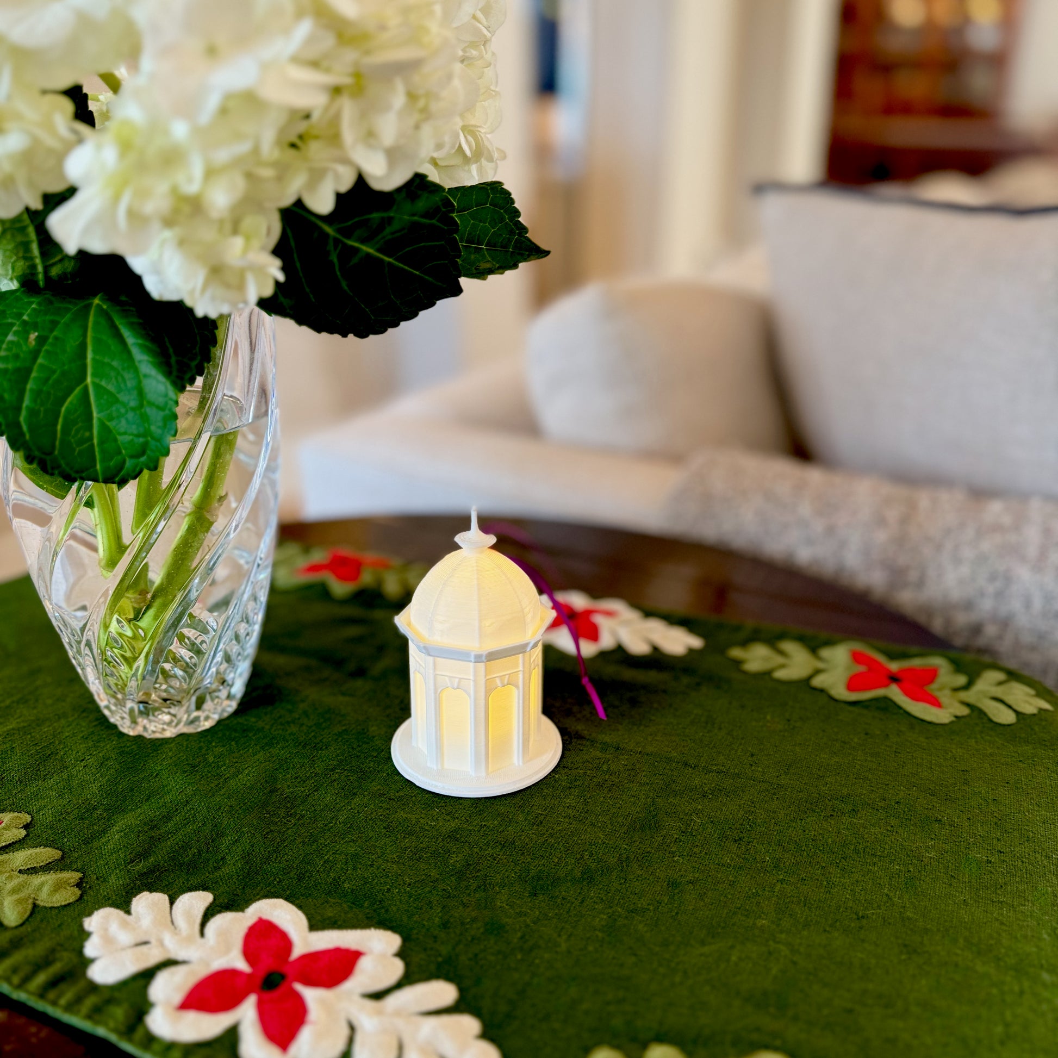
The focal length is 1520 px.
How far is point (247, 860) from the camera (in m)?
0.493
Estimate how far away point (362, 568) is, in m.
0.682
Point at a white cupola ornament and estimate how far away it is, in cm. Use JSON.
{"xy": [476, 677], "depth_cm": 50.6}
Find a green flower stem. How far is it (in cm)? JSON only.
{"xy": [192, 531], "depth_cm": 52.5}
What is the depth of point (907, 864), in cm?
49.3
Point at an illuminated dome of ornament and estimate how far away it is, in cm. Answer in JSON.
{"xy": [476, 599], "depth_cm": 50.4}
